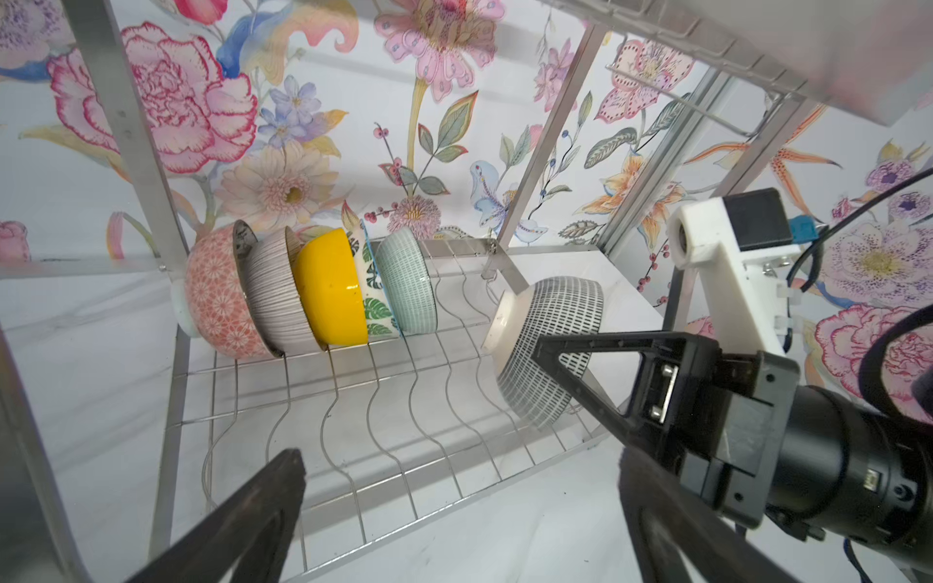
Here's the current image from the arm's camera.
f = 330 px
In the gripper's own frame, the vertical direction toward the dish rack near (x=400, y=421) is down.
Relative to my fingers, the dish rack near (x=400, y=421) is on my left.
